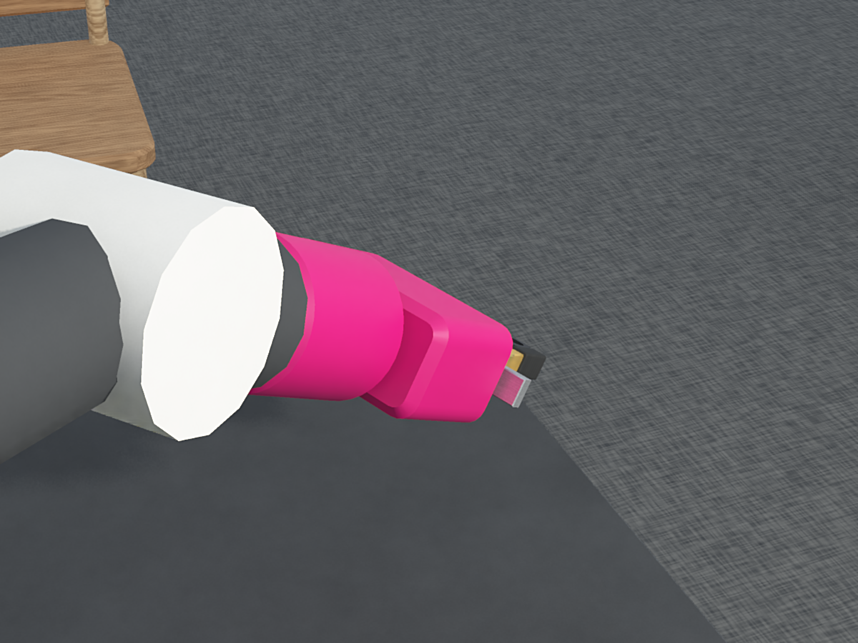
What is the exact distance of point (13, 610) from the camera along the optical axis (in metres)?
0.762

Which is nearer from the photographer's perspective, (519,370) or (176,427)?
(176,427)

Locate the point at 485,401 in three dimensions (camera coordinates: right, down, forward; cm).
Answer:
(2.4, 3.4, 66.3)

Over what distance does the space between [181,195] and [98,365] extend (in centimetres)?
6.6

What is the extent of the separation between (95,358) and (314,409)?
45.4 centimetres

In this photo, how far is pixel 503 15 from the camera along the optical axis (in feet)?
12.198

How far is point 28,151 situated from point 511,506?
389 millimetres

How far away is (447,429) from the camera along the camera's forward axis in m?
0.895

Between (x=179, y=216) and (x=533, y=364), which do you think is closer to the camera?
(x=179, y=216)

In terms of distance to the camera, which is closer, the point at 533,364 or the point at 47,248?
the point at 47,248

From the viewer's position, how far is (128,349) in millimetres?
473

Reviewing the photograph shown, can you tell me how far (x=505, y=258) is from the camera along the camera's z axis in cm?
270.4

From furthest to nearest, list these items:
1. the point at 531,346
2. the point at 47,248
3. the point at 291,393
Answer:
the point at 531,346, the point at 291,393, the point at 47,248

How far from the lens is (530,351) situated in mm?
739

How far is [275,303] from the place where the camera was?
1.753 ft

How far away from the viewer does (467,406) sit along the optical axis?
653 mm

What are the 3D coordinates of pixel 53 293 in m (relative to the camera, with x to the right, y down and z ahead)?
(-0.108, -0.008, 0.449)

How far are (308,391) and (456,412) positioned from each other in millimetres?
78

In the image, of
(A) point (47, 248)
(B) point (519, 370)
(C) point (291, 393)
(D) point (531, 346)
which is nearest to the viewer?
(A) point (47, 248)

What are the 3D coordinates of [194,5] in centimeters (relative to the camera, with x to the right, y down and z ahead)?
(-56.3, -75.9, 375.7)

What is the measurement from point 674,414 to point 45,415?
1.924m

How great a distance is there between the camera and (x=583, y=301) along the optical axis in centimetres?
258.4

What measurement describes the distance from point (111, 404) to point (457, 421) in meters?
0.202
